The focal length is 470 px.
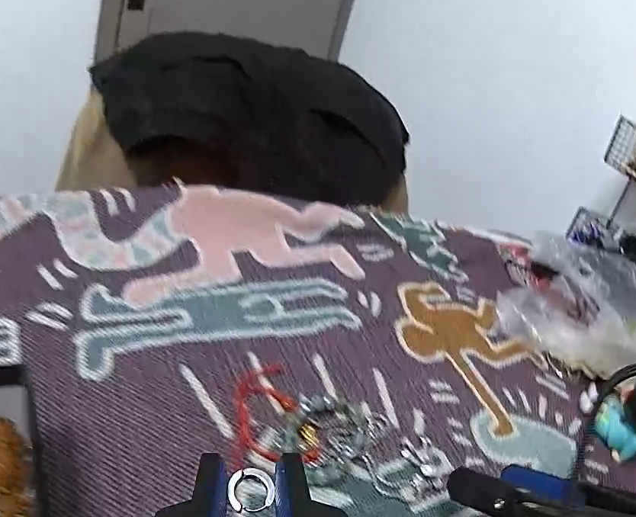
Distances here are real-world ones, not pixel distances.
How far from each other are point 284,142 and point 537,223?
0.676 m

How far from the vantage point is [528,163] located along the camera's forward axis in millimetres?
1044

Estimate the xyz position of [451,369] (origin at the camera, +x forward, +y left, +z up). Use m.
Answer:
(0.372, -0.112, -0.088)

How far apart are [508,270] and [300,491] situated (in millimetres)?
558

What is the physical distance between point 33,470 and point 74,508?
5.9 centimetres

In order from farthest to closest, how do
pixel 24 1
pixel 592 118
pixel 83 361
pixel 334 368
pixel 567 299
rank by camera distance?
pixel 24 1, pixel 592 118, pixel 567 299, pixel 334 368, pixel 83 361

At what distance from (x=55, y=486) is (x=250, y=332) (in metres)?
0.179

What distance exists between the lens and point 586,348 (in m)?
0.385

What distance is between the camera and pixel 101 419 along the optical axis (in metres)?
0.230

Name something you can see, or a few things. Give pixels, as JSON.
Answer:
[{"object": "silver ring", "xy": [248, 489]}]

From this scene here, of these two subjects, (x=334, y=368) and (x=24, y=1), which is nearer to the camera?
(x=334, y=368)

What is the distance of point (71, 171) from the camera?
22.19 inches

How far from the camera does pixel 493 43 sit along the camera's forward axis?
110.7 cm

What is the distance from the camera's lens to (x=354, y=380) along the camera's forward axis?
32.5 centimetres

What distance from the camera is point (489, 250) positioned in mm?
608

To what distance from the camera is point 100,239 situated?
38.4 cm

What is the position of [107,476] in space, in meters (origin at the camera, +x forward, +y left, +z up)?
(0.202, 0.105, -0.108)

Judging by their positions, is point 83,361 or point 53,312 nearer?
point 83,361
